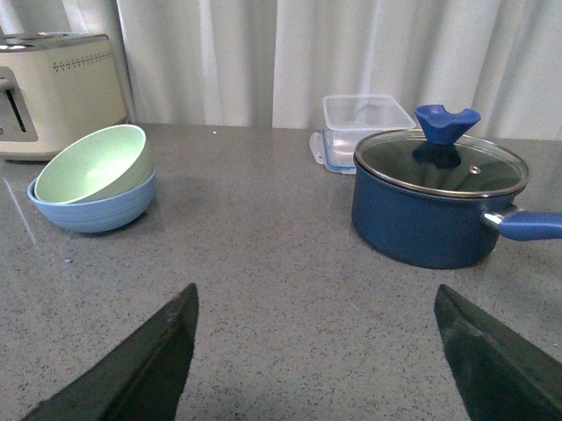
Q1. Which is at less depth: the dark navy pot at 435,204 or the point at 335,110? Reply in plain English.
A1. The dark navy pot at 435,204, it seems.

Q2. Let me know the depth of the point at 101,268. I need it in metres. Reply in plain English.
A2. 0.347 m or so.

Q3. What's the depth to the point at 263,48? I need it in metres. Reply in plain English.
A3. Maybe 0.685 m.

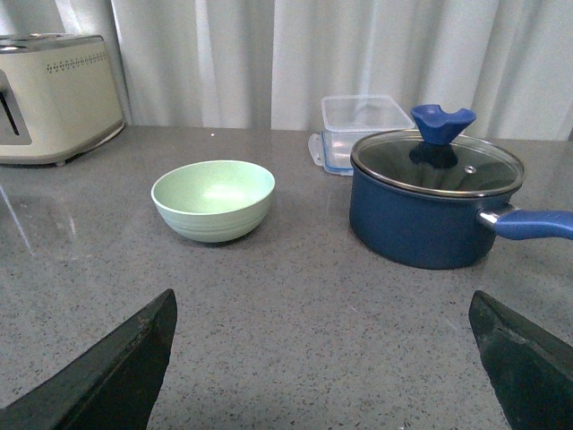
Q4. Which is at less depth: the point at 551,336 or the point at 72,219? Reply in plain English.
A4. The point at 551,336, it seems.

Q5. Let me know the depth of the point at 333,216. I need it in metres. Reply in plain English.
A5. 0.440 m or so.

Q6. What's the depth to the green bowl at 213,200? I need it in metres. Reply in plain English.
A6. Maybe 0.445 m.

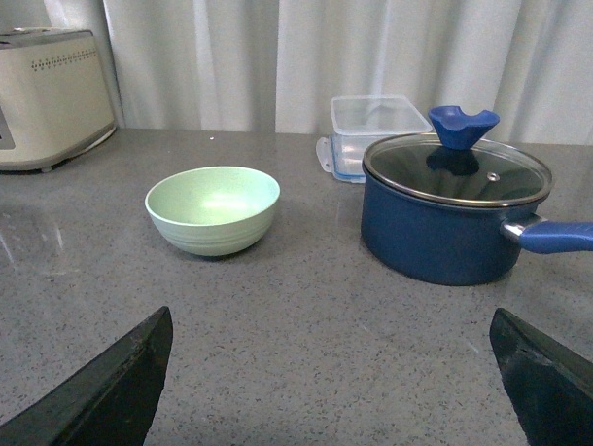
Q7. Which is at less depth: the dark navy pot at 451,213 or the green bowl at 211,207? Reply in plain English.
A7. The dark navy pot, it seems.

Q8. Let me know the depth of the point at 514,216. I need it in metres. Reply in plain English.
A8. 0.310 m or so.

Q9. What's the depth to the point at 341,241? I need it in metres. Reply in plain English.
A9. Maybe 0.413 m.

